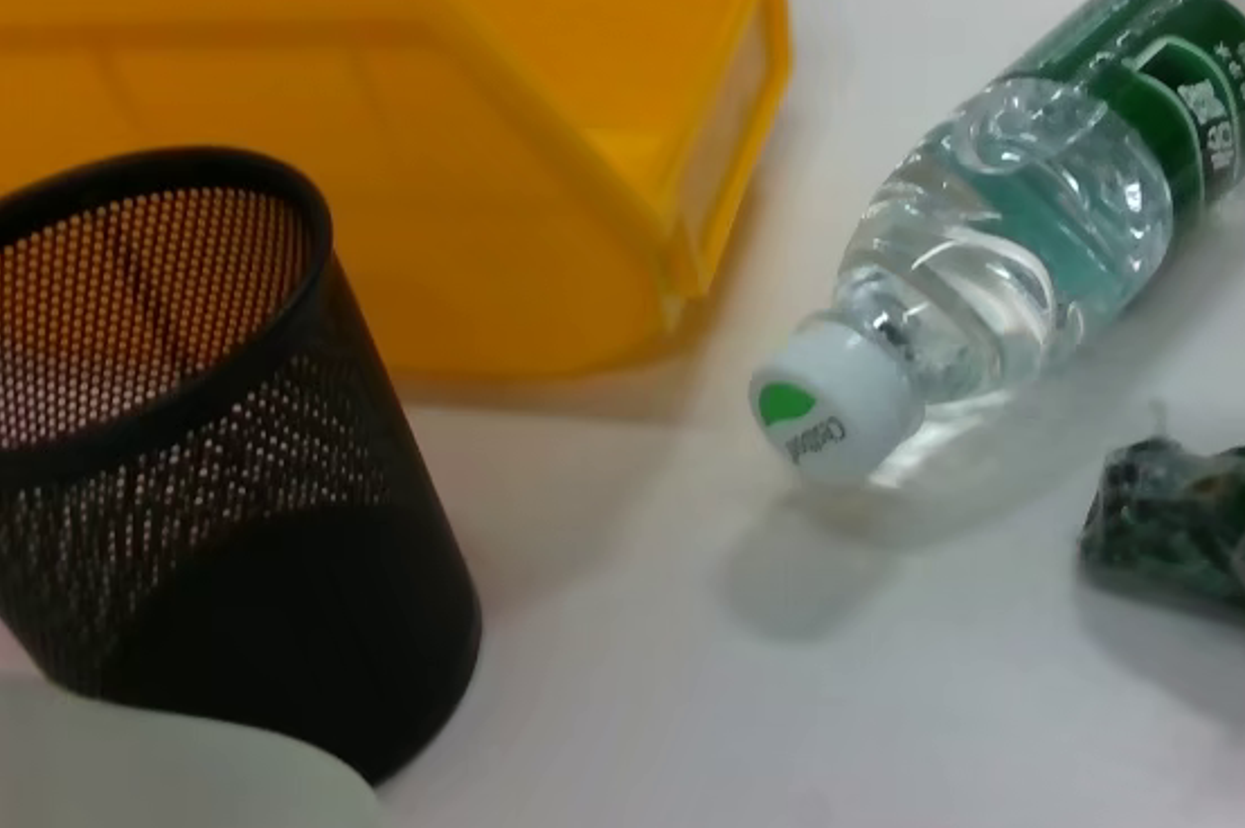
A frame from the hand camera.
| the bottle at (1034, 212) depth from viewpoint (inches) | 12 |
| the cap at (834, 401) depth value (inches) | 11 |
